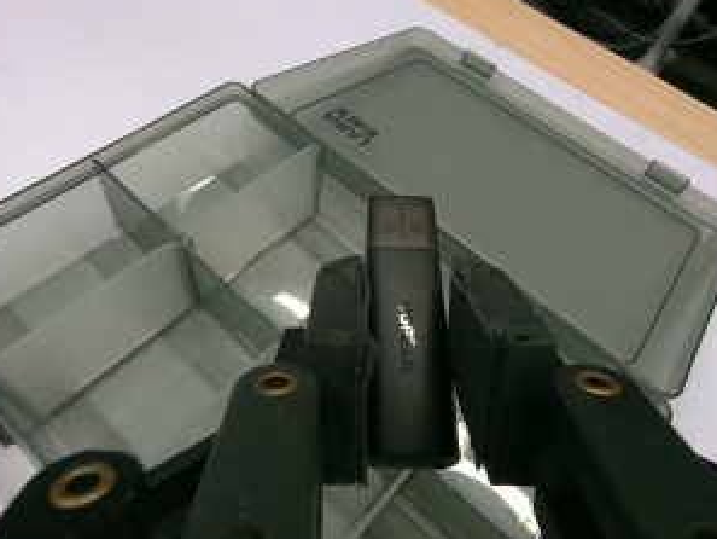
Q: Check whether point (491, 240) lies at a greater depth than the black USB stick at (406, 327).
A: Yes.
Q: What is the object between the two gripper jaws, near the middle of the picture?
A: A black USB stick or adapter
Q: what's the real distance the black USB stick at (406, 327) to the lid at (505, 187)
A: Approximately 17.5 cm.
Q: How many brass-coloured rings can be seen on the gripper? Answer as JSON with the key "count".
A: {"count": 3}
Q: Would the lid at (505, 187) be more than 50 cm from the camera in this shot?
A: No.
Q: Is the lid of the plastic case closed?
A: No, it's open.
